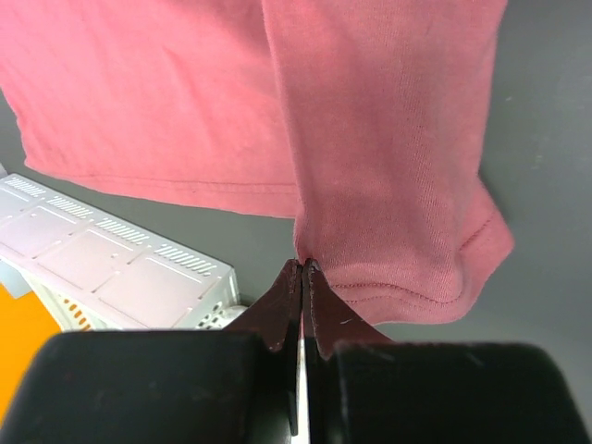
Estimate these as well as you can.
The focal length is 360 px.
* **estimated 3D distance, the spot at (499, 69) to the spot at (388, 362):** 140 millimetres.
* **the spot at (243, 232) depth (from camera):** 272 millimetres.
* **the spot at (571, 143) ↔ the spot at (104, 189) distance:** 335 millimetres.
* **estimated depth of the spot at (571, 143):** 137 millimetres.
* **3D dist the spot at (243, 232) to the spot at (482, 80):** 188 millimetres.
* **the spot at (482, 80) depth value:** 130 millimetres.
